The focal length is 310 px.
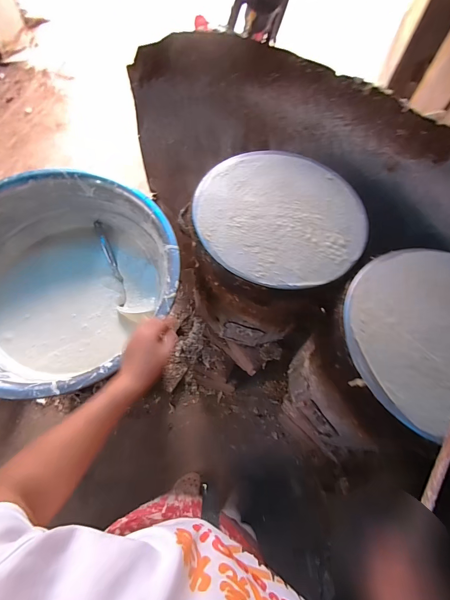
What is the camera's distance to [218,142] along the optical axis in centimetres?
101.1

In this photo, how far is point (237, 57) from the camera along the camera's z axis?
0.794 m

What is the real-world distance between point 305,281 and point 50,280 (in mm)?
692

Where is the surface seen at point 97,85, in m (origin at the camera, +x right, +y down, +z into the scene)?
(-0.911, -1.536, 2.200)

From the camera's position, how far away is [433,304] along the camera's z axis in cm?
59.0

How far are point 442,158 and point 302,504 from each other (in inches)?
48.71

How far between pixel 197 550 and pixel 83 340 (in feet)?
2.057

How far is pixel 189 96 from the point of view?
89.7cm

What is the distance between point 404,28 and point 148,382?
8.218 ft

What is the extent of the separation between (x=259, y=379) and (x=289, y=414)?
343 mm

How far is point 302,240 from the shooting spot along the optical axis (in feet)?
2.093

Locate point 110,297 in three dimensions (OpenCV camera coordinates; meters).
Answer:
(-0.310, -0.008, 0.840)

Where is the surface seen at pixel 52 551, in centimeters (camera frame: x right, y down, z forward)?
(-10.9, 15.9, 19.7)

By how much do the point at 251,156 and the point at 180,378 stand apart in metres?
0.943

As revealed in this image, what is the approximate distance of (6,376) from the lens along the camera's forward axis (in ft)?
2.168

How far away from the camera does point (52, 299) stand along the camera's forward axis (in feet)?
2.743

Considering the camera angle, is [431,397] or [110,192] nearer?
[431,397]

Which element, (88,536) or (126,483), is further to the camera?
(126,483)

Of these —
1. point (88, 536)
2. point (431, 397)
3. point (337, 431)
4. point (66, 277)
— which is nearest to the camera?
point (88, 536)

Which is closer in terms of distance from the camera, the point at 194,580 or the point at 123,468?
the point at 194,580

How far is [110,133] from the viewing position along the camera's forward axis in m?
1.997

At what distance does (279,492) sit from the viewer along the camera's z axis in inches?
48.63

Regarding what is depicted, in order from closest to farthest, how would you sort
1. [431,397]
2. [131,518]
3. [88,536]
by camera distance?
[88,536] → [431,397] → [131,518]
